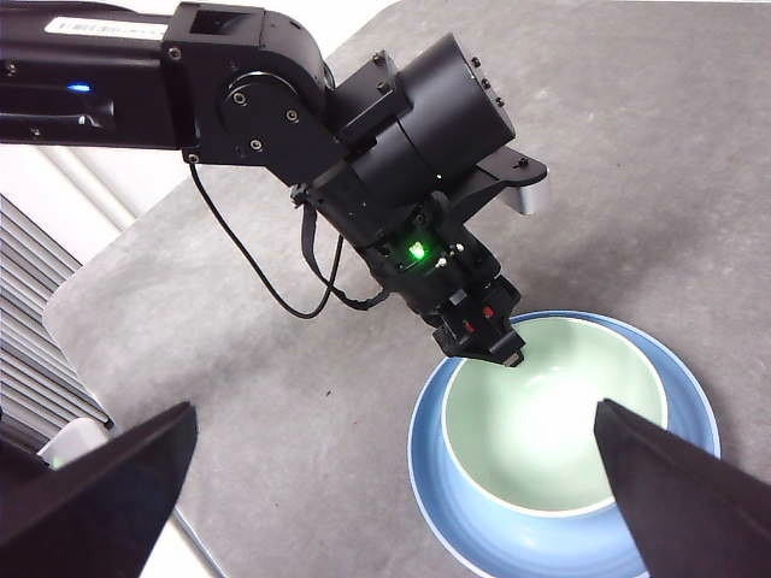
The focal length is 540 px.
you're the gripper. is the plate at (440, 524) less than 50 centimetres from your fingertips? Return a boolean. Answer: true
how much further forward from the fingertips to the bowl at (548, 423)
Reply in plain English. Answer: 22.3 centimetres ahead.
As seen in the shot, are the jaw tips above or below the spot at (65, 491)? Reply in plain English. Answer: The jaw tips appear above the spot at (65, 491) in the shot.
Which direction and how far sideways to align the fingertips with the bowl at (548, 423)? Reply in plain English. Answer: 10.9 centimetres to the right to line up with the bowl at (548, 423).
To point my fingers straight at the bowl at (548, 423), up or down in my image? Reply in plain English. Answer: That's a move down.
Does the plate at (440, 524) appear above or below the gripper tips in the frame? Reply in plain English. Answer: In the frame, the plate at (440, 524) is below the gripper tips.
